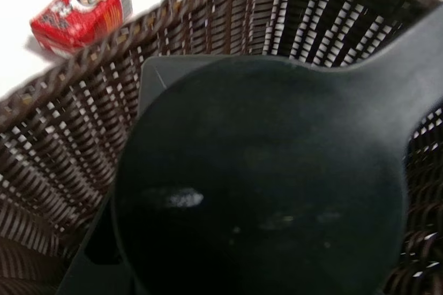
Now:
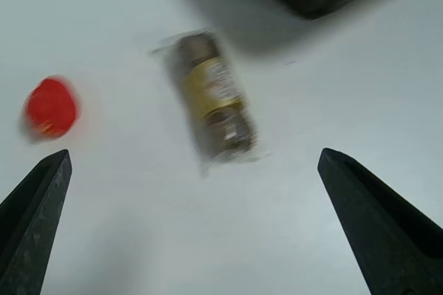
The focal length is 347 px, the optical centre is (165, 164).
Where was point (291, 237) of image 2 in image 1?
out of view
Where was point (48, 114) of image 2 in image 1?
out of view
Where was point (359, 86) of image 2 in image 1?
out of view
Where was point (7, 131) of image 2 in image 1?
out of view
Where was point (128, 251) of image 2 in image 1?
out of view
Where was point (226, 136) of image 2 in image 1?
out of view
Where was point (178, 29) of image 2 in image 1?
out of view
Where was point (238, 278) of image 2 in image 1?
out of view
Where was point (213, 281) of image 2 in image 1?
out of view
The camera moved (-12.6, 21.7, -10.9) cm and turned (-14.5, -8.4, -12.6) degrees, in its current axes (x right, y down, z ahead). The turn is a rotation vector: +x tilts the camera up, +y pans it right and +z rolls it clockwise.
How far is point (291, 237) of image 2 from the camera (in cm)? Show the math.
In image 1: out of view, so can't triangulate
Depth by eye ≈ 30.7 cm
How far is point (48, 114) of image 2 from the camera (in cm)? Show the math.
In image 1: out of view, so can't triangulate
Depth by eye ≈ 29.2 cm
